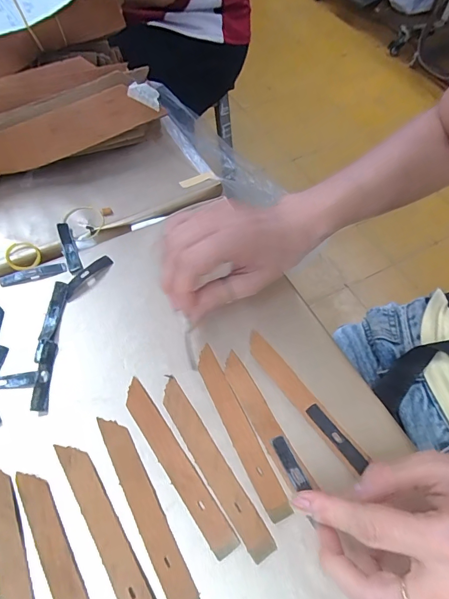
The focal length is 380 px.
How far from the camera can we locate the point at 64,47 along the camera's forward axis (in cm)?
41.7

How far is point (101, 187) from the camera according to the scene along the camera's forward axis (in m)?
0.386

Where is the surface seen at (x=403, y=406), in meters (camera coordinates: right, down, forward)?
(0.162, 0.097, 0.346)

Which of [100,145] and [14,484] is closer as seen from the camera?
[14,484]

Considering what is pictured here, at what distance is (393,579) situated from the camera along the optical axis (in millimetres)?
172

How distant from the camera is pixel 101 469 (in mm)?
245

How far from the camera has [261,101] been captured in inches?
67.32

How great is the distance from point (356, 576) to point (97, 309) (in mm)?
246

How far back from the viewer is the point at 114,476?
0.242 meters

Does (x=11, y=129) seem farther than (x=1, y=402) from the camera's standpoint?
Yes

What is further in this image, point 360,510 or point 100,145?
point 100,145

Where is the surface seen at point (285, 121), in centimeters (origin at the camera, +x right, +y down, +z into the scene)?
(27.3, -80.0, 173.6)

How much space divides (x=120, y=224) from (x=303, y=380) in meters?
0.219

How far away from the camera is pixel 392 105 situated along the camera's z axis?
1.914 metres

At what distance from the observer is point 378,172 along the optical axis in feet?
1.097

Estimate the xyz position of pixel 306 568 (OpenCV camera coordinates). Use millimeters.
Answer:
(49, 160, 225)

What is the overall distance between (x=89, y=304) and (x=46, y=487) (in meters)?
0.138

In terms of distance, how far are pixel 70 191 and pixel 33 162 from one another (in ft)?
0.133

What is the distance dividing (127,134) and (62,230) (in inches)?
4.84

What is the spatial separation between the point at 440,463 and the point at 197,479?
0.470 ft

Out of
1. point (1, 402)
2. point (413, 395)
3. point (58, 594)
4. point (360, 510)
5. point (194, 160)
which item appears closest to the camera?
point (360, 510)

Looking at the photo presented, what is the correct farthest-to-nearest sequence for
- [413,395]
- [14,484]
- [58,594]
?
[413,395], [14,484], [58,594]

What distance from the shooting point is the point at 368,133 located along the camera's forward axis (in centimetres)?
189.9
